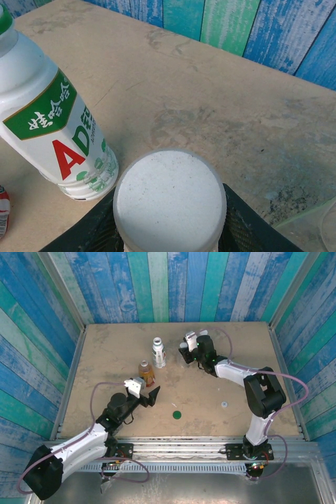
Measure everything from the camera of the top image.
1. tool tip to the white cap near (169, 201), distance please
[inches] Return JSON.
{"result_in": 1.1}
